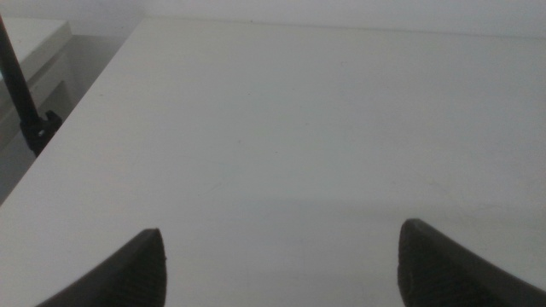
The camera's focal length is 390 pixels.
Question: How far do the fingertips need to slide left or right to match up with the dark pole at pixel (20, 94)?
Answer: 11.3 inches left

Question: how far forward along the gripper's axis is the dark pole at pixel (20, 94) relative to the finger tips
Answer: 13.0 inches

